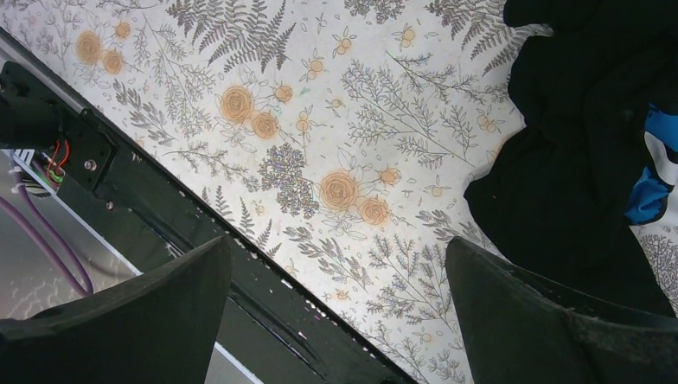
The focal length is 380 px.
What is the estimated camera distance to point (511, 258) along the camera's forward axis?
0.332 metres

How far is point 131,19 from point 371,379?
1.602 feet

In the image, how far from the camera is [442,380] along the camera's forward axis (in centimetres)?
37.4

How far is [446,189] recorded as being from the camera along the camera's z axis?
0.356 metres

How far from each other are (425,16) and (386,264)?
9.43 inches

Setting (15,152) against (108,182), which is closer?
(108,182)

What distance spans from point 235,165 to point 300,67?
0.127 m

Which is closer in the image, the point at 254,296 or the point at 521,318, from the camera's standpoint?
the point at 521,318

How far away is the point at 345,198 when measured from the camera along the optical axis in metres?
0.384

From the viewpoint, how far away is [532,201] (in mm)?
298

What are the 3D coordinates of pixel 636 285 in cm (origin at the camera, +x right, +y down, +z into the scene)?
(24.4, 7.7, 30.3)

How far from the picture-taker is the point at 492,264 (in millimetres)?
107

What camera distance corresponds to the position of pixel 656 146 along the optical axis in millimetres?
265

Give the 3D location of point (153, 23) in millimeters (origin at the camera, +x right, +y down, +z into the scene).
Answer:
(-212, -192, 427)

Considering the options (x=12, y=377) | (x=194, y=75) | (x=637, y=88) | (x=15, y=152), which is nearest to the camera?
(x=12, y=377)

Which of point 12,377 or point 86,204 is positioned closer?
point 12,377

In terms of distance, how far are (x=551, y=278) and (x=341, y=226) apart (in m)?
0.198

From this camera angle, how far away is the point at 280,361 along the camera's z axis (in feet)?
1.377

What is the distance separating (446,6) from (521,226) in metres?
0.207

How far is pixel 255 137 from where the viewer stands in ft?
1.330

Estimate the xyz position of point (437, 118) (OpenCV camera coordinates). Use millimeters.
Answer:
(92, -69, 352)

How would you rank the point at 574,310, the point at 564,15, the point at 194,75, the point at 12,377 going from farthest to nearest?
1. the point at 194,75
2. the point at 564,15
3. the point at 574,310
4. the point at 12,377

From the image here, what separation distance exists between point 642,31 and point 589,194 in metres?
0.115
